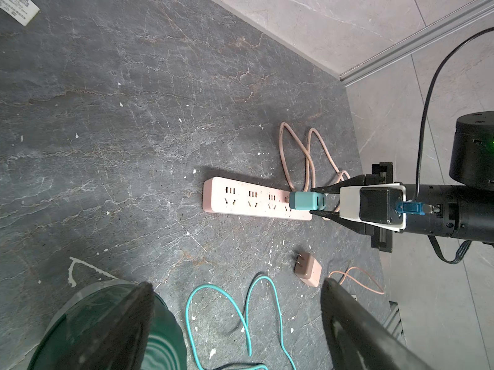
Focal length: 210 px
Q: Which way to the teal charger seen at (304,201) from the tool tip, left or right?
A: Right.
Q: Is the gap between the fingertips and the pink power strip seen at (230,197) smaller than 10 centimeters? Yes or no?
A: No.
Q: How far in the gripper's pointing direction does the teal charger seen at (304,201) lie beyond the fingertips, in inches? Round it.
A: 8 inches.
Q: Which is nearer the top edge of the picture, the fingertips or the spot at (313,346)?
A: The fingertips.
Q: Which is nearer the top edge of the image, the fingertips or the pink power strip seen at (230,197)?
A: The pink power strip seen at (230,197).
